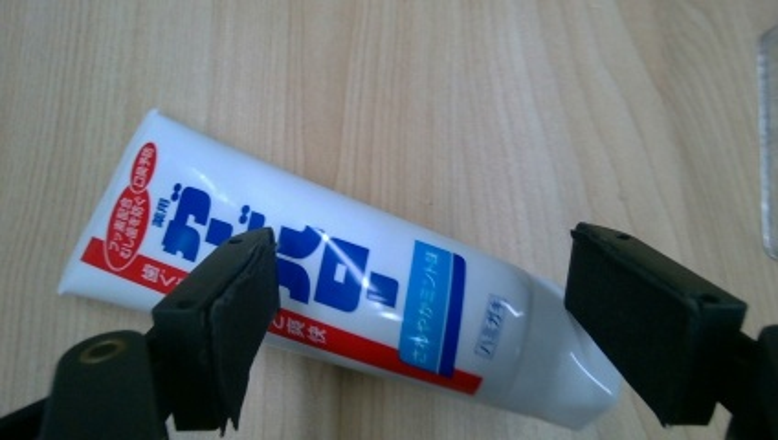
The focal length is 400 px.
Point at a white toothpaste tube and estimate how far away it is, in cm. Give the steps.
Location: (406, 307)
Edge pixels: (332, 362), (373, 208)
Size in the image = sqrt((373 - 332)^2 + (362 - 208)^2) = 159 px
True size ≈ 4.6 cm
Depth = focal length * true size / size in the image = 400 * 4.6 / 159 = 11.6 cm
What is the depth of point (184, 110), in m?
0.14
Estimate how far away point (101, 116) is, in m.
0.14
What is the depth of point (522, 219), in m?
0.14
